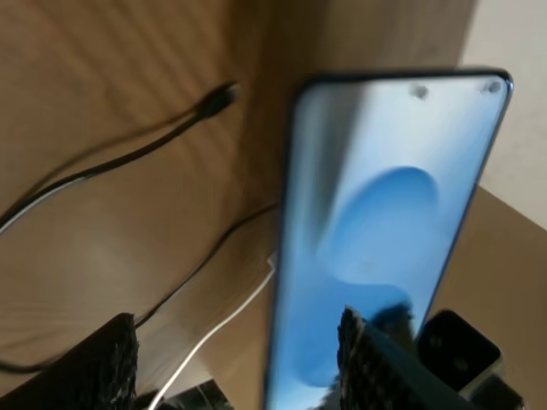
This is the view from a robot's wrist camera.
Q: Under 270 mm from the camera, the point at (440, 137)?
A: yes
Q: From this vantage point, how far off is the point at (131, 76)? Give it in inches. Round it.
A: Depth: 7 in.
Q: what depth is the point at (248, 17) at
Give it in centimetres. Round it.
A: It's 21 cm away.
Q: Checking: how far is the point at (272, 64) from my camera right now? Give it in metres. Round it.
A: Depth: 0.26 m.
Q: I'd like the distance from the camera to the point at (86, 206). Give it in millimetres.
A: 220 mm, roughly.
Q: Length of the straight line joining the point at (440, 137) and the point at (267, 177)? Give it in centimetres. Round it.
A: Roughly 27 cm.
